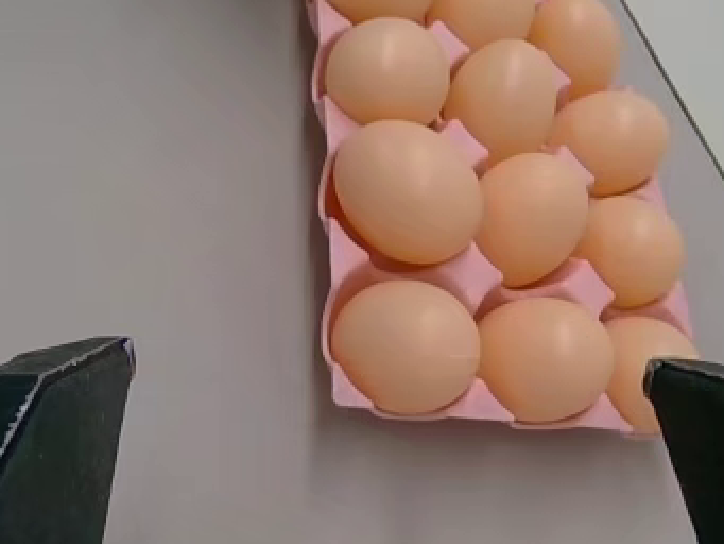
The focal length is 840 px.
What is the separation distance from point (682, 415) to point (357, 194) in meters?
0.167

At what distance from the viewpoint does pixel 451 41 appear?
1.034ft

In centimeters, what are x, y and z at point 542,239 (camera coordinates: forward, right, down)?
(27.3, 5.8, -1.0)

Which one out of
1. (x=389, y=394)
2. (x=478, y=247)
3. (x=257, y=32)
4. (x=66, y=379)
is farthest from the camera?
(x=257, y=32)

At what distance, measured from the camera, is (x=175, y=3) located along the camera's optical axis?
1.034ft

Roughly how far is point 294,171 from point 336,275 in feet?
0.225

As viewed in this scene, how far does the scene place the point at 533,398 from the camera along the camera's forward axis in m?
0.248

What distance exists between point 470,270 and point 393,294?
0.105 feet

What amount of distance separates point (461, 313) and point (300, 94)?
4.87 inches

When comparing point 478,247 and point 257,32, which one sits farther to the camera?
point 257,32

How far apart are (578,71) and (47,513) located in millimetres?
301

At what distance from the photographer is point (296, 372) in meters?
0.256

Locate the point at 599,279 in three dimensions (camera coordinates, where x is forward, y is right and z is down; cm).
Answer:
(28.5, 8.0, 0.3)

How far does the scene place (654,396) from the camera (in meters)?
0.102

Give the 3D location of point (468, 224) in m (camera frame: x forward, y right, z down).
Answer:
(0.254, 0.032, -0.014)

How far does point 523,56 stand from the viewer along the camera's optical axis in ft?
0.990

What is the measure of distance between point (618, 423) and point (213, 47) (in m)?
0.195

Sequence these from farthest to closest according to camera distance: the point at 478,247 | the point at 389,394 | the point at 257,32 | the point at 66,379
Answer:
the point at 257,32 → the point at 478,247 → the point at 389,394 → the point at 66,379

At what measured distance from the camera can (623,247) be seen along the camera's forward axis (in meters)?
0.285

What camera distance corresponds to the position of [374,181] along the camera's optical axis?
0.250 metres

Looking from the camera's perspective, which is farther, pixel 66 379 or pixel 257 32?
pixel 257 32

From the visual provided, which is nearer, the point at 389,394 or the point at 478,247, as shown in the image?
the point at 389,394

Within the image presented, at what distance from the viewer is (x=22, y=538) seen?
66mm
